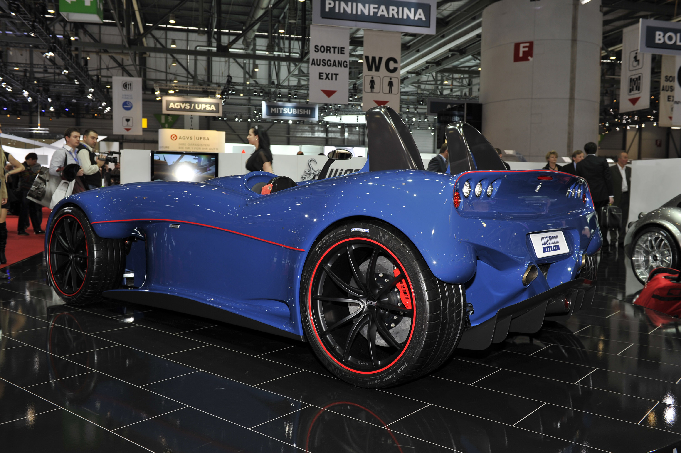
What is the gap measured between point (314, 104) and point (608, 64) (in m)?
14.4

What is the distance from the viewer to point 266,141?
7.16 metres

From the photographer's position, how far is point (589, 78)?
13.8 m

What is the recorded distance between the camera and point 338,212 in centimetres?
247

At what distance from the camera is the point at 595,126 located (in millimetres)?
14172

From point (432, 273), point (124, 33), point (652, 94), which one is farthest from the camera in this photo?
point (652, 94)

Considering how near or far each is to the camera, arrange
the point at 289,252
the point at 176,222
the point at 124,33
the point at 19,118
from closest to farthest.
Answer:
the point at 289,252 < the point at 176,222 < the point at 124,33 < the point at 19,118

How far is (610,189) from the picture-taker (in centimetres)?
826

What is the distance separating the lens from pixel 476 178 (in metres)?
2.31

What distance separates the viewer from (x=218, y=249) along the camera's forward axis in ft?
9.85

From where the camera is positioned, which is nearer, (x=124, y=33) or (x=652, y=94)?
(x=124, y=33)

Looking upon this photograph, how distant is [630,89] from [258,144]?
35.6 ft

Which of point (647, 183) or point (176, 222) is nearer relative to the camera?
point (176, 222)

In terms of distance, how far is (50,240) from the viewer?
4.05 m

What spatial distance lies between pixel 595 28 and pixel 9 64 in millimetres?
25272

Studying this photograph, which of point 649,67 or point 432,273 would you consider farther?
point 649,67

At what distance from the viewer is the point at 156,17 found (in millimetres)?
21812

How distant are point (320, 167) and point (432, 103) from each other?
787cm

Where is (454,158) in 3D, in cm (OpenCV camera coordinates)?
(66, -39, 303)

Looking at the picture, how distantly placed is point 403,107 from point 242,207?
107 ft

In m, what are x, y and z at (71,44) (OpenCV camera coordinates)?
(-9.32, -6.29, 18.19)

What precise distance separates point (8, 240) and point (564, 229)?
9375 mm

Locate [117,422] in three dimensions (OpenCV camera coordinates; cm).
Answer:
(-87, 76, 205)
